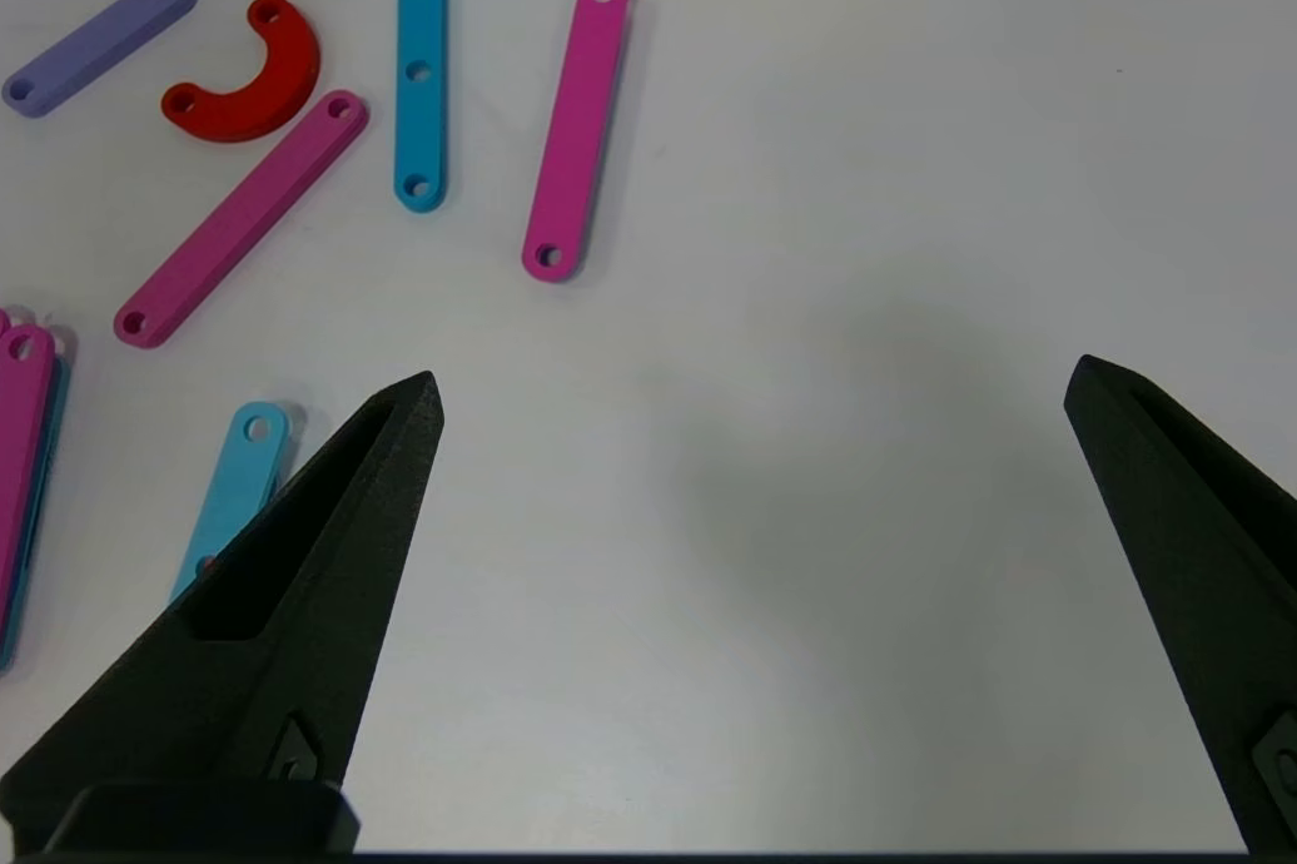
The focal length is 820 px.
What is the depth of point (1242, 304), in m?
0.29
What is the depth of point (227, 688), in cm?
7.2
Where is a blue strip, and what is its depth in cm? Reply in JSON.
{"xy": [421, 135], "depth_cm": 31.4}
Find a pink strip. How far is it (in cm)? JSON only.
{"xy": [249, 210], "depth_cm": 31.0}
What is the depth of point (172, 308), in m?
0.30
